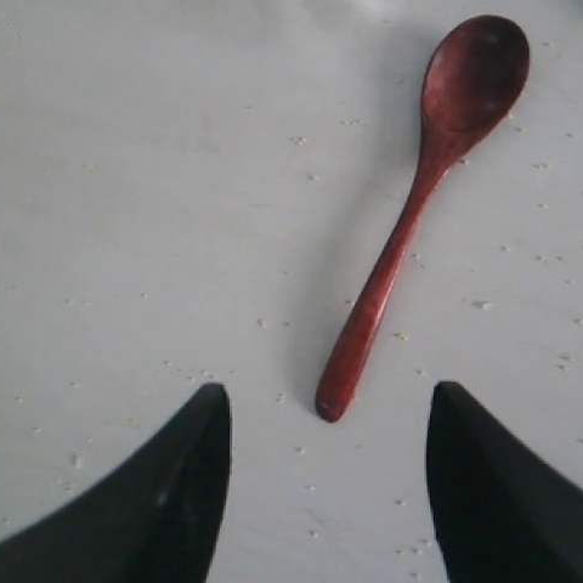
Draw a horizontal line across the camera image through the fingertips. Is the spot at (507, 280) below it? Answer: no
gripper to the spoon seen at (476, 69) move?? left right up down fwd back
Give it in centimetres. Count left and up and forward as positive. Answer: [-6.5, 6.0, 17.2]
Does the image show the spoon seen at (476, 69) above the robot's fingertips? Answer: yes
